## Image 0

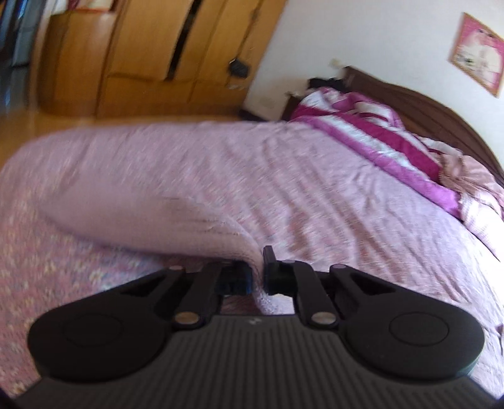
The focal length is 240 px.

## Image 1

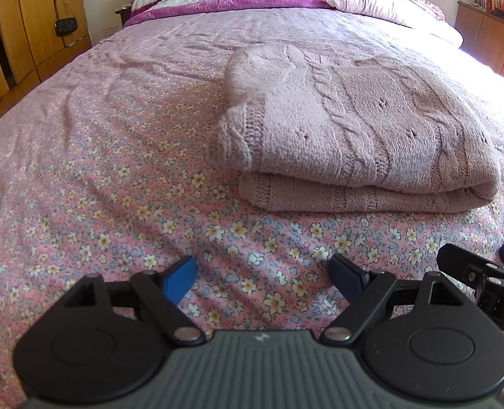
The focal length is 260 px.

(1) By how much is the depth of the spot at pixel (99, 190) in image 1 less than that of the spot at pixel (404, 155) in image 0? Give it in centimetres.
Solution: 106.0 centimeters
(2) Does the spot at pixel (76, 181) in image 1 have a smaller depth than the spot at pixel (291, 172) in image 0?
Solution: yes
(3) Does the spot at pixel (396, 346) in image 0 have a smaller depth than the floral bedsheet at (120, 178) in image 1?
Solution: yes
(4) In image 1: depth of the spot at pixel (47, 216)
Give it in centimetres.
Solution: 16.2 centimeters
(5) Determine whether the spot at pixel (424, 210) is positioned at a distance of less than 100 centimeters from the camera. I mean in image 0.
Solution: yes
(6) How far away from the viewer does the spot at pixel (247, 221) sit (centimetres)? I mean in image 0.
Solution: 26.4 centimeters
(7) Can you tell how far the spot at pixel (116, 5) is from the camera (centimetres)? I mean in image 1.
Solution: 152.3 centimeters
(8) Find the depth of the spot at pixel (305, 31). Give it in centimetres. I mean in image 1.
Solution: 51.3 centimeters
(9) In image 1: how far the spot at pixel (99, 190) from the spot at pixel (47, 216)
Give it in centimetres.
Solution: 5.6 centimeters
